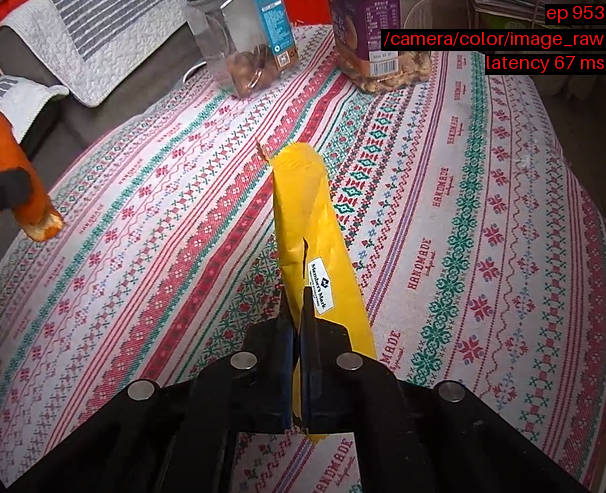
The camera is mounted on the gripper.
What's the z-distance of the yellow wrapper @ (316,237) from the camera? 0.119 m
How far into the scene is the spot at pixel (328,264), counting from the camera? 0.120 m
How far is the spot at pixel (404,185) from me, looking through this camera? 0.250 m
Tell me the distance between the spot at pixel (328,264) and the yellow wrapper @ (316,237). 0.011 m
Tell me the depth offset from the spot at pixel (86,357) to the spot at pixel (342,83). 0.131 m
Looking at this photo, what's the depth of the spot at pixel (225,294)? 0.227 m
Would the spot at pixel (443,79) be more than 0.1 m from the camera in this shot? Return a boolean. true
